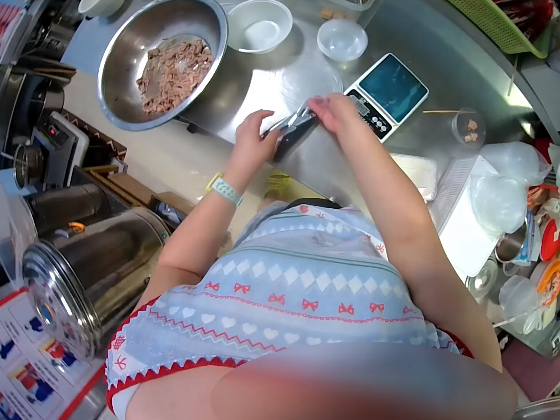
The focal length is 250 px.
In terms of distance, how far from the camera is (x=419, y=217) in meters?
0.326

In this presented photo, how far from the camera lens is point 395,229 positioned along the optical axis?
33.4 centimetres

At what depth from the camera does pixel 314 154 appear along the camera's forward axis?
577mm

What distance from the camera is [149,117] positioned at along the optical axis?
1.862ft

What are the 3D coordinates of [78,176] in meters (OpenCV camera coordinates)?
(-1.173, -0.211, 1.060)

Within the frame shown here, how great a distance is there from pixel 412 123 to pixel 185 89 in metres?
0.585

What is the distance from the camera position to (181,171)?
62.26 inches

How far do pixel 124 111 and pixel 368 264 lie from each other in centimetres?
67.1

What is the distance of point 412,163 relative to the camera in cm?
52.8

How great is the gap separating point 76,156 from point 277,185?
4.126 feet

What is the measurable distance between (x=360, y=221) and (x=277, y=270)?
0.899 feet

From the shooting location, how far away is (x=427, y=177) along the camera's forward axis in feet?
1.742

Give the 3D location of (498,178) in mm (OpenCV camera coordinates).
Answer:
(473, -76, 375)

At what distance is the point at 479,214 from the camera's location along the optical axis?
41.7 cm

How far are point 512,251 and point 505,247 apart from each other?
0.034 m

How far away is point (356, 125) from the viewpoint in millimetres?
392

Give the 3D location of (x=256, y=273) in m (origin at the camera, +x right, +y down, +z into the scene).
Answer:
(-0.026, 0.070, 0.266)

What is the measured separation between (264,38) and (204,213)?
477mm
